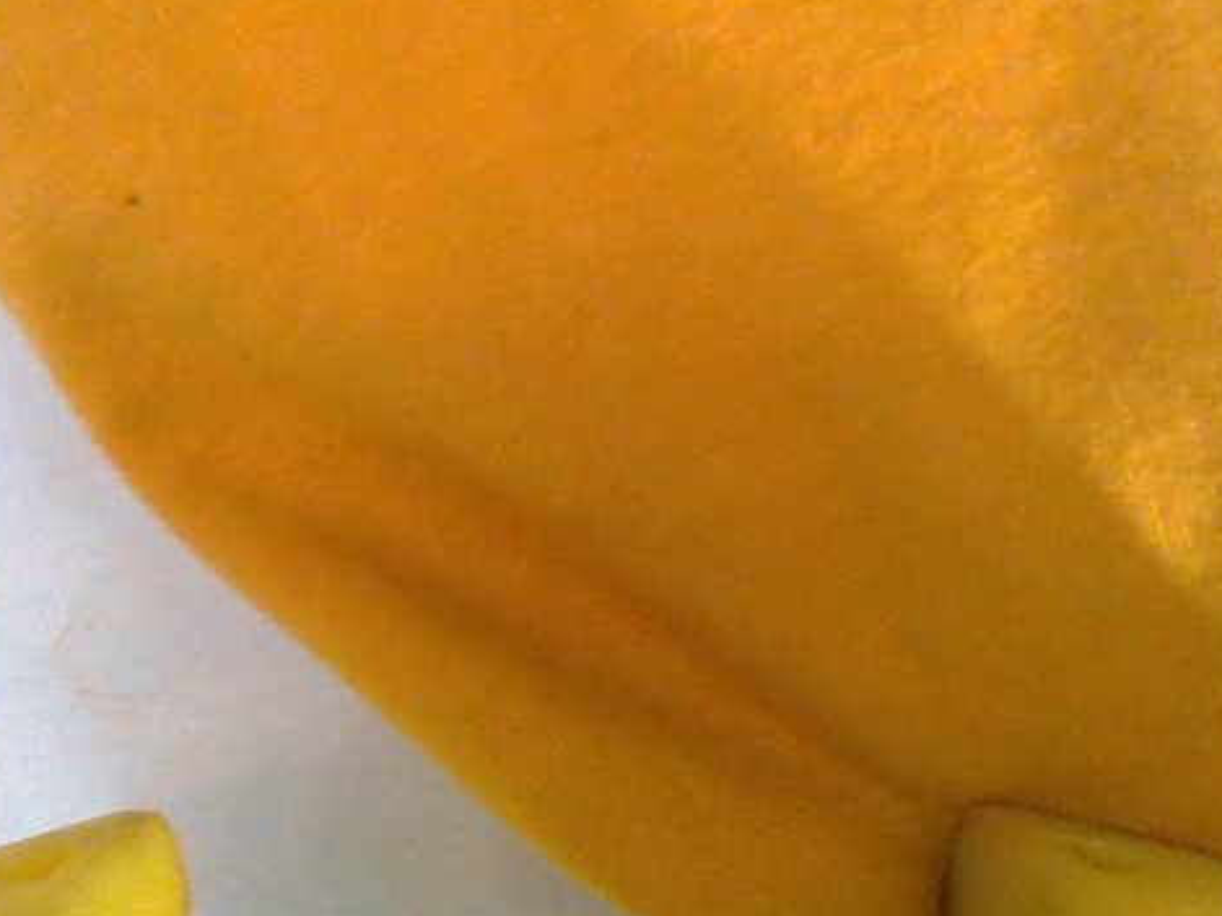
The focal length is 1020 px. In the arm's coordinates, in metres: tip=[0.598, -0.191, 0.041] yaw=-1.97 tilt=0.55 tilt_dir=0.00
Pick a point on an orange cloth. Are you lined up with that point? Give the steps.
Orange cloth: pixel (758, 330)
Going straight down, the gripper lands at: (583, 841)
Gap right in the picture ≈ 0.018 m
Gap up in the picture ≈ 0.049 m
Picture right, in the arm's axes = (cos(yaw), sin(yaw)) = (cos(-1.97), sin(-1.97)) = (-0.389, -0.921)
Picture up, in the arm's axes = (-sin(yaw), cos(yaw)) = (0.921, -0.389)
Move = gap right × picture right + gap up × picture up = 0.018 × (-0.389, -0.921) + 0.049 × (0.921, -0.389) = (0.038, -0.036) m
Goal = tip + move = (0.598, -0.191) + (0.038, -0.036) = (0.636, -0.227) m
Distance to move = √(0.038² + (-0.036)²) = 0.052 m
Lined up (within 0.02 m)? 0.052 ≥ 0.02, so no
